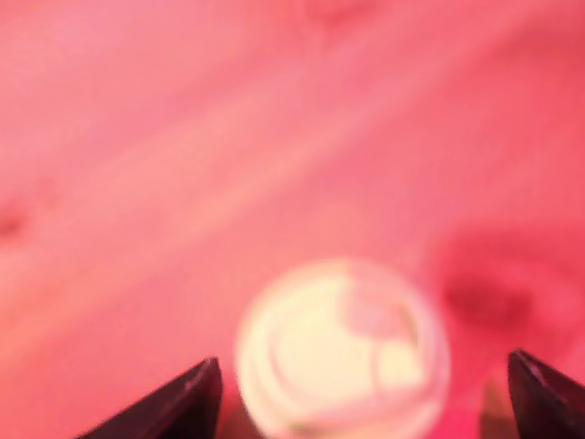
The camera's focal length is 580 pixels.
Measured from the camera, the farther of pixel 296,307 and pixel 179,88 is pixel 179,88.
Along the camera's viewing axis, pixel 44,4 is 24.5 cm out.
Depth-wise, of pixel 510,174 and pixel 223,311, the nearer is pixel 223,311.
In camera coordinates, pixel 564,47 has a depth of 21.2 cm.
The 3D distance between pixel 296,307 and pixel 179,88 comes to 12.9 cm.
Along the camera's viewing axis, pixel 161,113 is 19.9 cm out.
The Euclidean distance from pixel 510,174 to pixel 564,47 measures 7.2 cm.
